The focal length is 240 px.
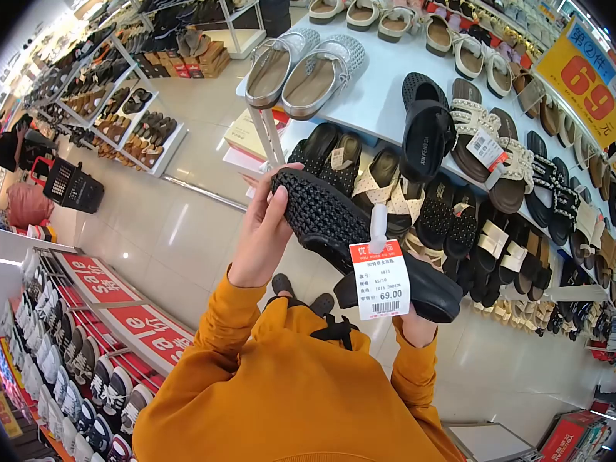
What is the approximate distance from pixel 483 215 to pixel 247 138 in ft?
3.00

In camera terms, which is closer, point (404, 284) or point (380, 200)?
point (404, 284)

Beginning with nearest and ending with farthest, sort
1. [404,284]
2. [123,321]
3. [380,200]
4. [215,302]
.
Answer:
[404,284]
[215,302]
[380,200]
[123,321]

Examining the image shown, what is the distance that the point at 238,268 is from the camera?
25.7cm

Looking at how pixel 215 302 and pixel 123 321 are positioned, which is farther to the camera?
pixel 123 321

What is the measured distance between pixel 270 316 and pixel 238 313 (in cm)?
30.8

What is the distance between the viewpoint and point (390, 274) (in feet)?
0.60

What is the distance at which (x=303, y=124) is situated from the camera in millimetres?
708

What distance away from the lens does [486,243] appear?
54.4cm

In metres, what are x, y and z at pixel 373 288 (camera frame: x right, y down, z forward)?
(0.053, 0.046, 0.184)

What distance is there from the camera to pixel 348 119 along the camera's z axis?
341 millimetres

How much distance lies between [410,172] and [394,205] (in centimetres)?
30.4

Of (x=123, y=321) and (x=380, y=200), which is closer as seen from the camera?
(x=380, y=200)

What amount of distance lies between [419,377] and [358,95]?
1.551ft

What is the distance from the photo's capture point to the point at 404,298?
183 millimetres

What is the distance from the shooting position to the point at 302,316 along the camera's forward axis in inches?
23.79

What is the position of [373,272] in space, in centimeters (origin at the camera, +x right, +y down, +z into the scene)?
(5.2, 3.3, 18.3)

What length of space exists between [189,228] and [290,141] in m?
1.28

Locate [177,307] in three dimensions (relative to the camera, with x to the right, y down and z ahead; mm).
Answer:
(-964, 553, 1489)

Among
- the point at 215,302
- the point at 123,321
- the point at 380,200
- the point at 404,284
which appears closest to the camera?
the point at 404,284

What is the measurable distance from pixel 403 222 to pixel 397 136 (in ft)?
1.04

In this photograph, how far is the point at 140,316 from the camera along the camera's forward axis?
108.4 cm

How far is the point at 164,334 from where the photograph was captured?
1036mm
